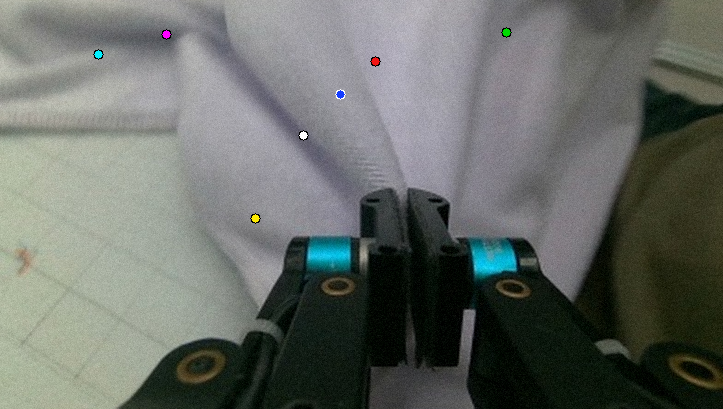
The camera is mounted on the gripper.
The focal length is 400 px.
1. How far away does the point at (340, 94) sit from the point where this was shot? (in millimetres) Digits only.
131
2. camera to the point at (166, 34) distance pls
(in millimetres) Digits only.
171
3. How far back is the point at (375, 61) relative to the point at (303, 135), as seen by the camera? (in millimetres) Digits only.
24
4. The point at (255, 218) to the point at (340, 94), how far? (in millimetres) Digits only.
48
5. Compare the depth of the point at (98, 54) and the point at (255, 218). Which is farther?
point at (98, 54)
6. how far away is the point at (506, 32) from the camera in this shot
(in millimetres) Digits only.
163
